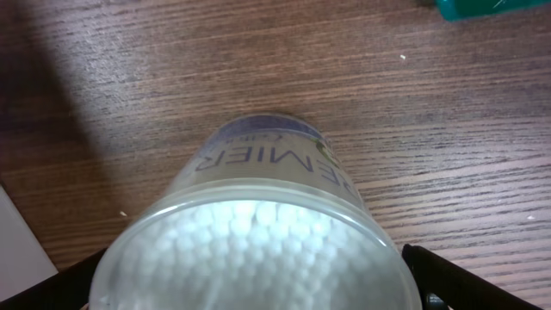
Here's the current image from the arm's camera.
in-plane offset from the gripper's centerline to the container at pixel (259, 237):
Left: 0.3 cm, then up: 2.7 cm
